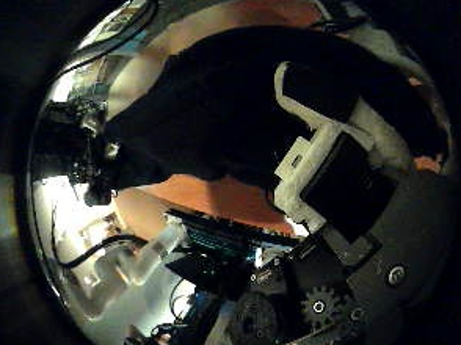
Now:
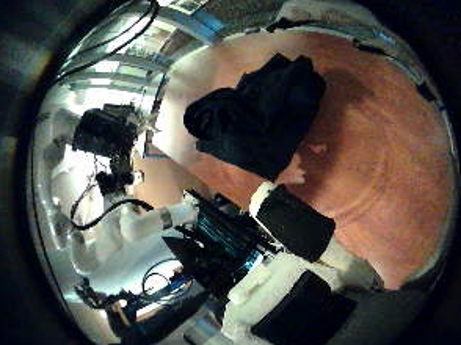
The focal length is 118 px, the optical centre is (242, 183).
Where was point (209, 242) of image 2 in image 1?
[208, 251]
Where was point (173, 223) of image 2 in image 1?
[167, 249]
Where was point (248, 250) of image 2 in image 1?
[245, 247]
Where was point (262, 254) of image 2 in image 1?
[259, 247]
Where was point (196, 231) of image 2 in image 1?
[193, 245]
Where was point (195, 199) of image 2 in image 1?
[178, 219]
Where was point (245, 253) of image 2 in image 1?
[243, 250]
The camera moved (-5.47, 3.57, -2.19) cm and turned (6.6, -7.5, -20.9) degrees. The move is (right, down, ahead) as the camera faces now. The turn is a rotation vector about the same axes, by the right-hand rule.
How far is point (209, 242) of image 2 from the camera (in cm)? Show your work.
In image 1: (208, 251)
Lens distortion: too large to triangulate
Depth ≈ 51.2 cm
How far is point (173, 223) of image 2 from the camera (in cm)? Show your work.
In image 1: (167, 249)
Lens distortion: too large to triangulate
Depth ≈ 44.3 cm
